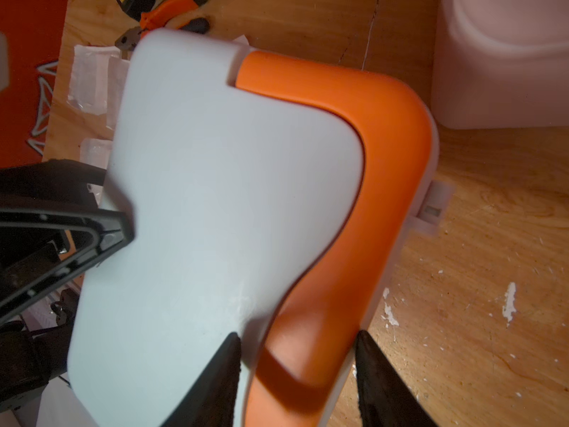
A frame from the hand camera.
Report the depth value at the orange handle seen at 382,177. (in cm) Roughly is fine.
Approximately 8 centimetres.
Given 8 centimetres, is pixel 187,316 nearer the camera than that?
no
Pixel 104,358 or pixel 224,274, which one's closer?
The closer one is pixel 224,274.
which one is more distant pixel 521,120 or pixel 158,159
Looks like pixel 521,120.
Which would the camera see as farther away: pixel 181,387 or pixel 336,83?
Pixel 181,387 sits farther back.
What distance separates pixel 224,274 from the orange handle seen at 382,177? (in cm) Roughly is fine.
Around 7 centimetres, point to point.
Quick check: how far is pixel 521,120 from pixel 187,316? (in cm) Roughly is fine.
I'd say 23 centimetres.
